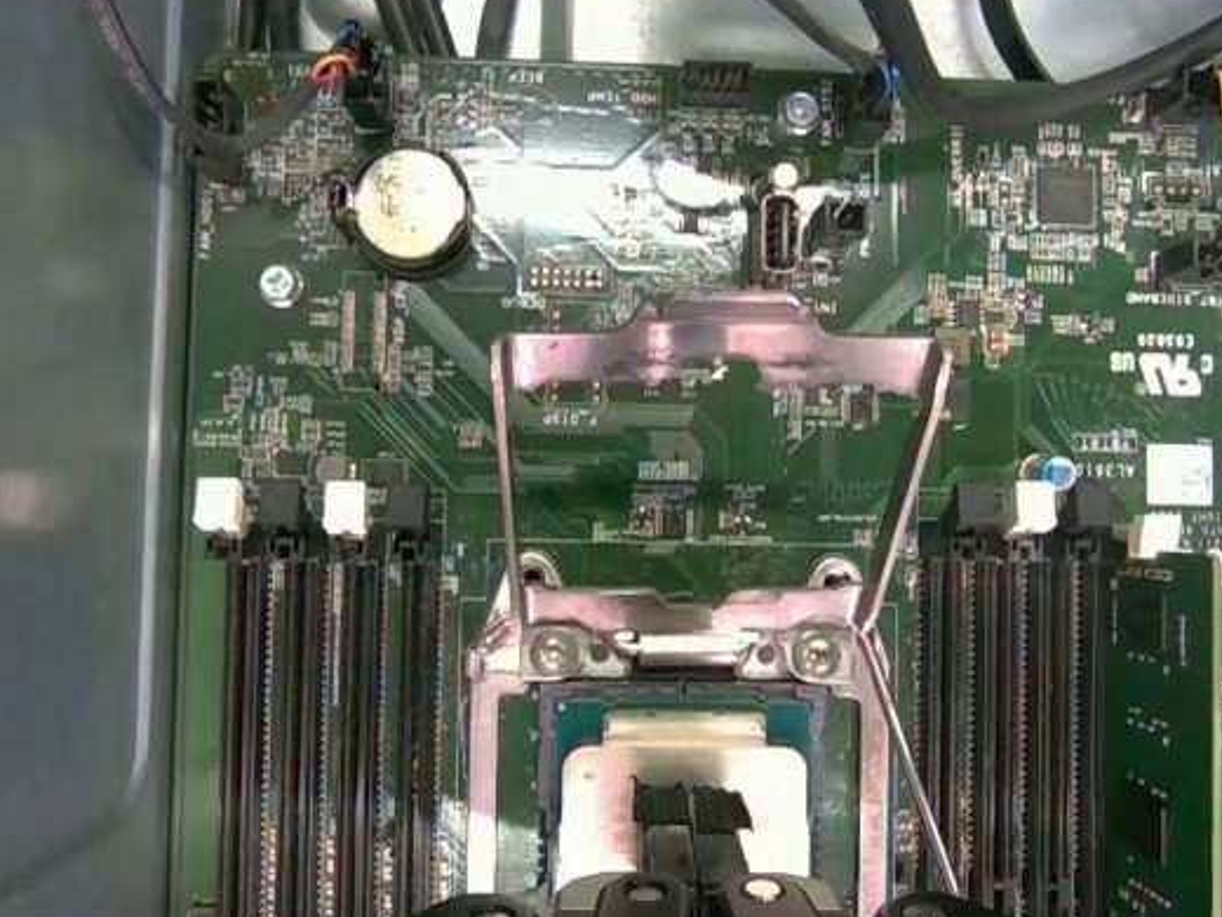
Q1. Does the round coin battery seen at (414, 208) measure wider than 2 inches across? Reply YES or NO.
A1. NO

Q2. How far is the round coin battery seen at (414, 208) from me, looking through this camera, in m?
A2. 0.167 metres

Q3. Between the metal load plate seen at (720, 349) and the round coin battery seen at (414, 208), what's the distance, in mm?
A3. 76 millimetres

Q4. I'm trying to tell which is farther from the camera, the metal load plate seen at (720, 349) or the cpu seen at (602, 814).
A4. The cpu

